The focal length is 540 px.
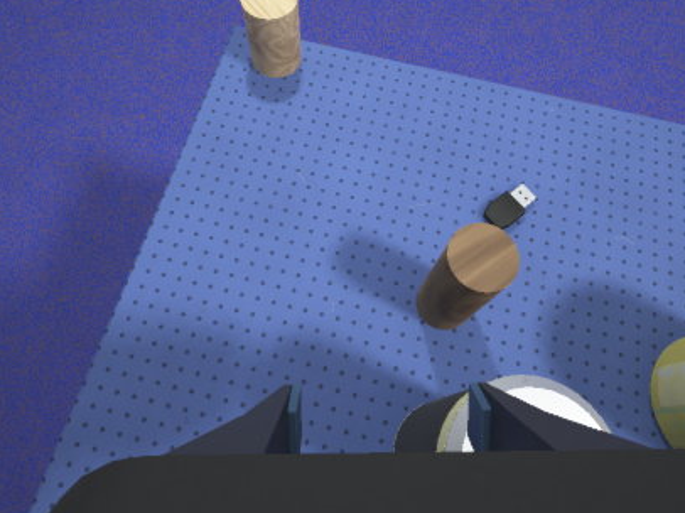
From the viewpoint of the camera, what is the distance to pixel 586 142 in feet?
1.14

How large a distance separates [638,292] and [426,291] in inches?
5.33

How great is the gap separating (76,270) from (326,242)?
3.081 ft

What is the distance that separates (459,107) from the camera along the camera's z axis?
1.153ft

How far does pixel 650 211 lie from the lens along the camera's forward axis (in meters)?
0.33

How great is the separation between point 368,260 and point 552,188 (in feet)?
0.42

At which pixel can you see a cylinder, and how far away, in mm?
(468,275), 226 mm

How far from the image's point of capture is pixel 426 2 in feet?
4.41

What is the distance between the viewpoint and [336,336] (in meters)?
0.30

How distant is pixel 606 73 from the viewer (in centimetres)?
129.1

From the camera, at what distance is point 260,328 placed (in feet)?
0.99

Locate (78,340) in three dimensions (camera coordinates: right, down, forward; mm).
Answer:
(-505, 157, 1055)

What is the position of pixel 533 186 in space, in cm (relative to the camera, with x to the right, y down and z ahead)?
(12.1, -4.4, 33.5)

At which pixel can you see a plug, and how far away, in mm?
(508, 208), 321 mm

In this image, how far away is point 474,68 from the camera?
1283 millimetres
